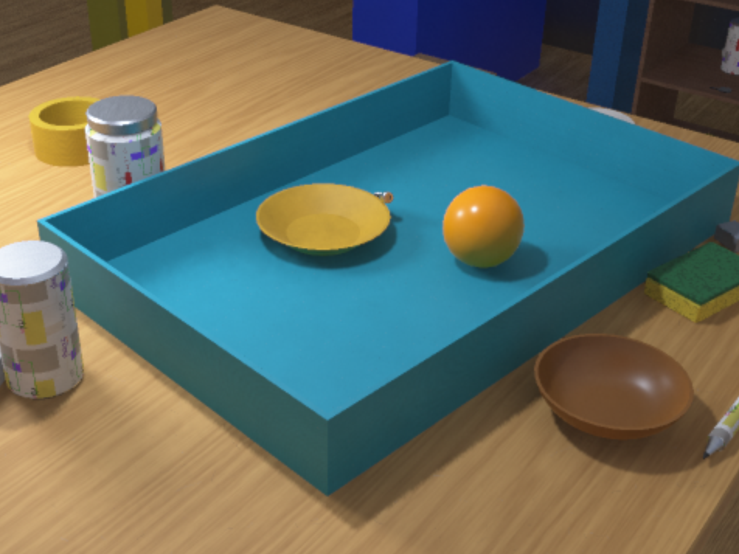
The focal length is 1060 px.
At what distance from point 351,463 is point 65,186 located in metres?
0.579

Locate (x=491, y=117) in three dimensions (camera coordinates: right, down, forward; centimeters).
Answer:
(15.3, -20.1, 134.4)

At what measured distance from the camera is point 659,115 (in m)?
2.720

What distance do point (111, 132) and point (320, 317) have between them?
28.1 cm

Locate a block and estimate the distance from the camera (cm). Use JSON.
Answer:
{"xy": [735, 236], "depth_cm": 111.2}

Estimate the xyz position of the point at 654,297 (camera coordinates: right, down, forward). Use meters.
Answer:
(0.274, 0.019, 1.038)

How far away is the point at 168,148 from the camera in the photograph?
1303mm

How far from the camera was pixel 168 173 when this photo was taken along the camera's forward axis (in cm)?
108.5

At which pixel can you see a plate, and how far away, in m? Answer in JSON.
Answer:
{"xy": [323, 218], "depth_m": 1.149}

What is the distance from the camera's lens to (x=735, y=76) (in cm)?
252.7

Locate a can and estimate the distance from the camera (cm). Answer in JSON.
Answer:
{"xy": [34, 318], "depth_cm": 84.3}

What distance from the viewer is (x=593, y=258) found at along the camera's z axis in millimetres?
967

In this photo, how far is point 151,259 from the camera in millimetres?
1077

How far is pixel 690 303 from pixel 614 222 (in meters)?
0.181

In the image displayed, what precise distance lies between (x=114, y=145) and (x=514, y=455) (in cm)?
50.0

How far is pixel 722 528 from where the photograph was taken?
6.189 ft

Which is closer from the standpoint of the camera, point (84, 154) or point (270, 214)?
point (270, 214)

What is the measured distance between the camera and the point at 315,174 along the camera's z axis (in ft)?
4.081
